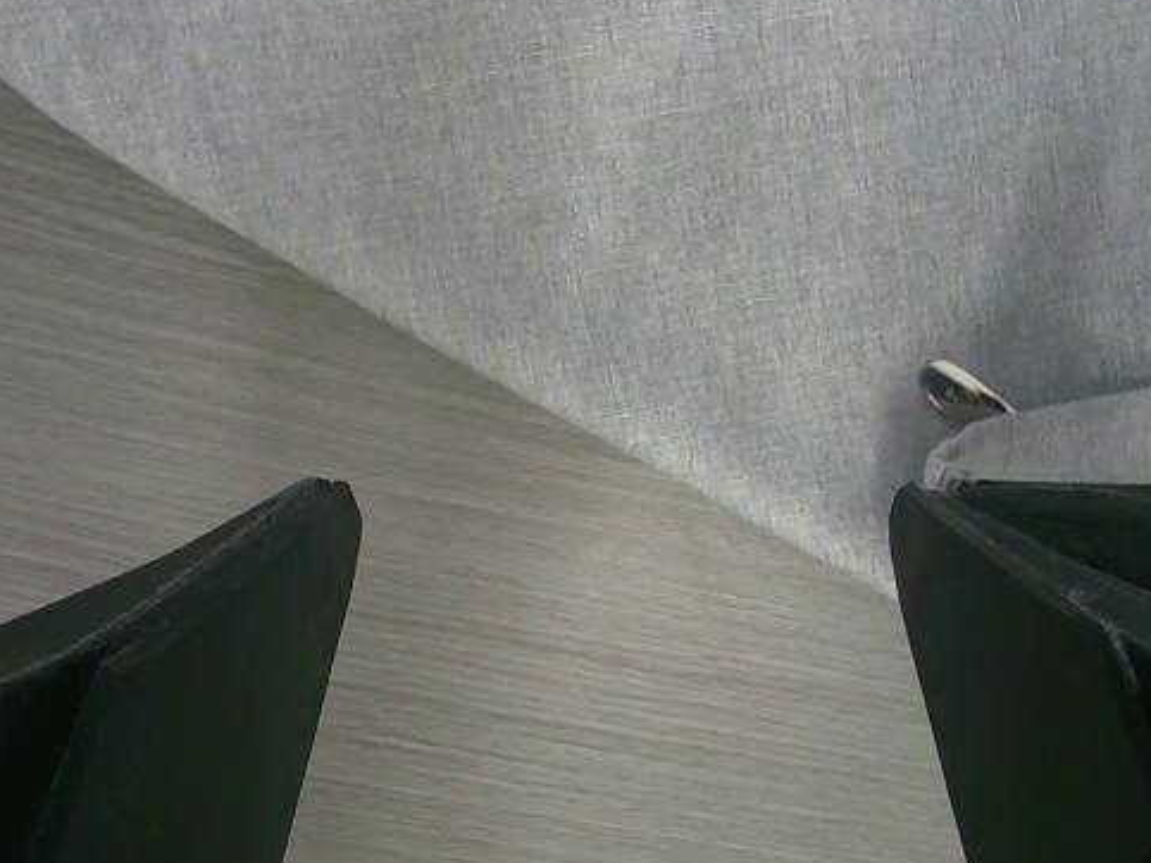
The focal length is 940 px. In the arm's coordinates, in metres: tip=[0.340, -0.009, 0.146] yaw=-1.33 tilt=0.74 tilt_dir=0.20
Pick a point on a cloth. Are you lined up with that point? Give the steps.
Cloth: pixel (701, 146)
Spot straight below the gripper: (610, 394)
Offset right in the picture ≈ 0.026 m
Offset up in the picture ≈ 0.071 m
Picture right, in the arm's axes = (cos(yaw), sin(yaw)) = (cos(-1.33), sin(-1.33)) = (0.238, -0.971)
Picture up, in the arm's axes = (-sin(yaw), cos(yaw)) = (0.971, 0.238)
Move = offset right * picture right + offset up * picture up = 0.026 * (0.238, -0.971) + 0.071 * (0.971, 0.238) = (0.075, -0.008) m
Goal = tip + move = (0.340, -0.009) + (0.075, -0.008) = (0.415, -0.017) m
Length of the move = sqrt(0.075^2 + (-0.008)^2) = 0.075 m
Lined up (within 0.02 m)? 0.075 >= 0.02, so no
